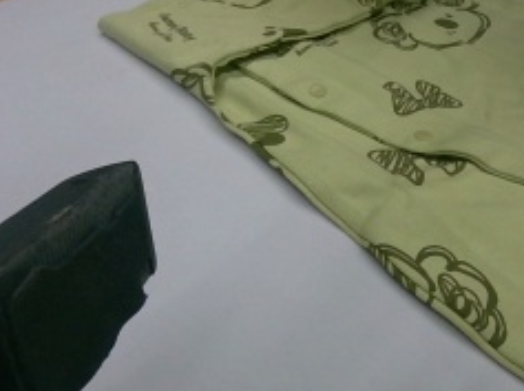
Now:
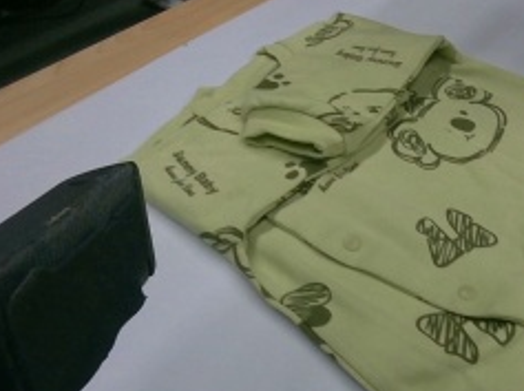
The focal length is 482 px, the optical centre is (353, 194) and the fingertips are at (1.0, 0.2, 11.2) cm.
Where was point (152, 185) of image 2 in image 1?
[134, 35]
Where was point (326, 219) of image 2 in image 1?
[296, 72]
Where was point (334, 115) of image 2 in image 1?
[321, 1]
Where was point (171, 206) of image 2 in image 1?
[149, 50]
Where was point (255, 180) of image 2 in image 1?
[233, 33]
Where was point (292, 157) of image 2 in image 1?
[273, 23]
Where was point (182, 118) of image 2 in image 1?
out of view
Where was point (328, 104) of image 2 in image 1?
out of view
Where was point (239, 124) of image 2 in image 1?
out of view
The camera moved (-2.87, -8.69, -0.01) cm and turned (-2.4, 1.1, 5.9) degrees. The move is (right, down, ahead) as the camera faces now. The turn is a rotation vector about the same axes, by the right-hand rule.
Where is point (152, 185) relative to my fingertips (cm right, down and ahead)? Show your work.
Same point in image 1: (134, 35)
Lens distortion: small
With the camera's turn undone = (134, 35) rotated by (2.4, -1.1, -5.9) degrees = (103, 35)
Disparity in y = 35 - 185 = -150 px
Pixels from centre = 35 - 194 = -159 px
Depth = (focal length * move down - pixels from centre * move ahead) / disparity = (482 * (-8.69) - (-159) * (-0.01)) / (-150) = (-4188.58 - 1.59) / (-150) = -4190.17 / (-150) = 27.9 cm
Right of the camera = (x - centre x) * depth / focal length = (152 - 353) * 27.9 / 482 = -11.6 cm
Down from the camera = (y - centre y) * depth / focal length = (185 - 194) * 27.9 / 482 = -0.5 cm
Offset = (right, down, depth) - fingertips = (-11.6, -0.5, 27.9) - (1.0, 0.2, 11.2) = (-12.6, -0.7, 16.7) cm
Would closing now pinch that exact spot? no
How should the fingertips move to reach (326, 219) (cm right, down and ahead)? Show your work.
Same point in image 1: (296, 72)
Lens distortion: small
With the camera's turn undone = (296, 72) rotated by (2.4, -1.1, -5.9) degrees = (272, 57)
Disparity in y = 57 - 219 = -162 px
Pixels from centre = 57 - 194 = -137 px
Depth = (focal length * move down - pixels from centre * move ahead) / disparity = (482 * (-8.69) - (-137) * (-0.01)) / (-162) = (-4188.58 - 1.37) / (-162) = -4189.95 / (-162) = 25.9 cm
Right of the camera = (x - centre x) * depth / focal length = (326 - 353) * 25.9 / 482 = -1.5 cm
Down from the camera = (y - centre y) * depth / focal length = (219 - 194) * 25.9 / 482 = 1.3 cm
Offset = (right, down, depth) - fingertips = (-1.5, 1.3, 25.9) - (1.0, 0.2, 11.2) = (-2.5, 1.1, 14.7) cm
Would closing now pinch that exact spot? no
